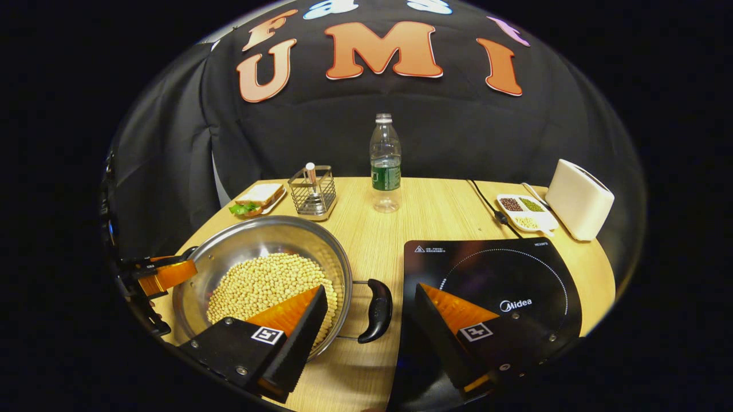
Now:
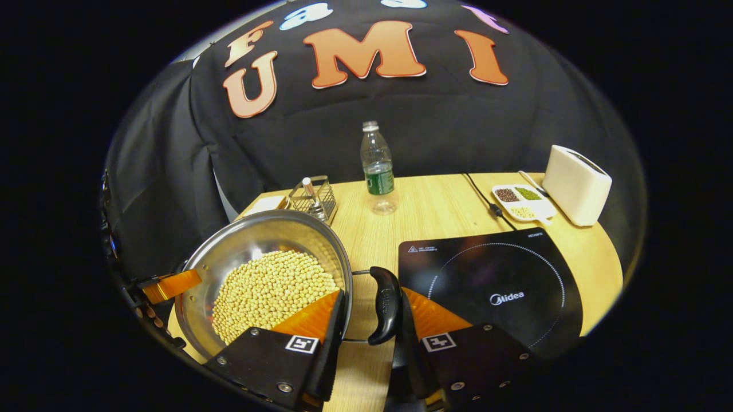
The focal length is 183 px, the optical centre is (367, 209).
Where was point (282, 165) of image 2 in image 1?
[283, 154]
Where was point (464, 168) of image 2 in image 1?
[469, 175]
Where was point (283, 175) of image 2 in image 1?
[282, 164]
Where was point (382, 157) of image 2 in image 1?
[391, 151]
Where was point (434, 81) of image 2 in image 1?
[449, 84]
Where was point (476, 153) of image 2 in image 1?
[482, 160]
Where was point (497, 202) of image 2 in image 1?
[502, 210]
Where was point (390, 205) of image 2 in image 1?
[393, 203]
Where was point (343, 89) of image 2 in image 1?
[356, 83]
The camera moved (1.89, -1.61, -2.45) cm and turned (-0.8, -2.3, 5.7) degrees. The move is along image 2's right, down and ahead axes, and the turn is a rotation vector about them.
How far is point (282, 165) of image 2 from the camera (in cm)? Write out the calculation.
Same point in image 1: (283, 154)
Lens distortion: too large to triangulate
Depth ≈ 63.1 cm
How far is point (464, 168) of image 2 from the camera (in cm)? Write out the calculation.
Same point in image 1: (469, 175)
Lens distortion: too large to triangulate
Depth ≈ 58.5 cm
